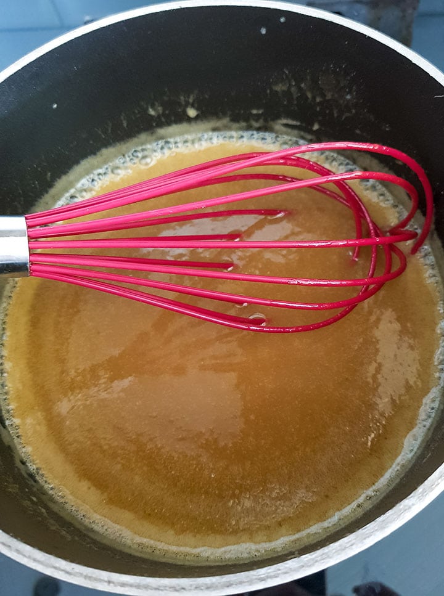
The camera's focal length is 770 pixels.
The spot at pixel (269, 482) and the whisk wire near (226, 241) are 96mm apart.
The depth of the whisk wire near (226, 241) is 308mm.
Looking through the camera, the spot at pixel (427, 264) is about 329mm away.
